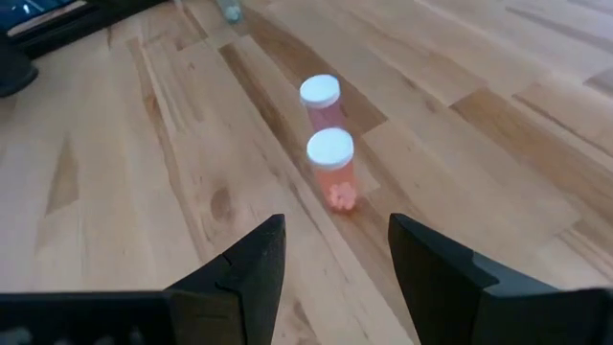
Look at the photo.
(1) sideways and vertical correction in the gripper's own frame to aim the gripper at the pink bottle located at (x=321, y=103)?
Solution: To line the gripper up with the pink bottle located at (x=321, y=103) in its own frame, it should move 0.005m left and 0.026m up.
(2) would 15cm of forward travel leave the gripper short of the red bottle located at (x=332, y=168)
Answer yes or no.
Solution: no
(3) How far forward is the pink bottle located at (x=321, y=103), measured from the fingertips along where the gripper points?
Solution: The axial distance from the jaws to the pink bottle located at (x=321, y=103) is 0.109m.
